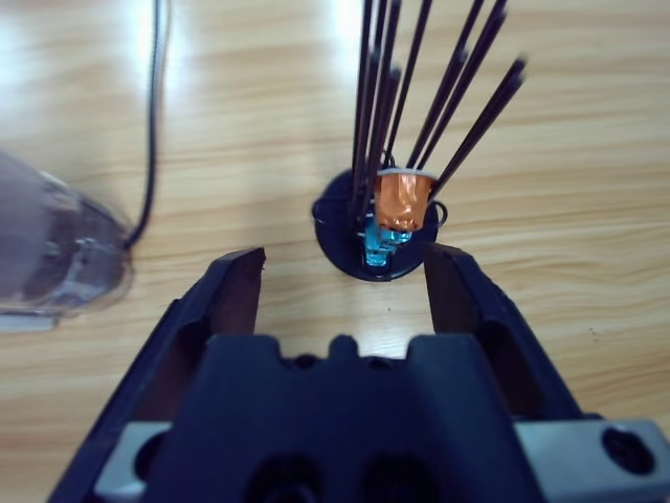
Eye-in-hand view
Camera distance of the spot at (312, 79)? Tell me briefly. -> The depth of the spot at (312, 79) is 31.3cm.
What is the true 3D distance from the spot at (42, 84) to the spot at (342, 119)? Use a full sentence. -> Measured in 3D, the distance from the spot at (42, 84) to the spot at (342, 119) is 31.7cm.
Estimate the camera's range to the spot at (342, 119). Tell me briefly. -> Measured from the camera, the spot at (342, 119) is 30.5cm away.
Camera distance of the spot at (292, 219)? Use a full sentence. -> The spot at (292, 219) has a depth from the camera of 28.5cm.
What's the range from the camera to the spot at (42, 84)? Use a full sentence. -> The photo places the spot at (42, 84) at a depth of 31.0cm.
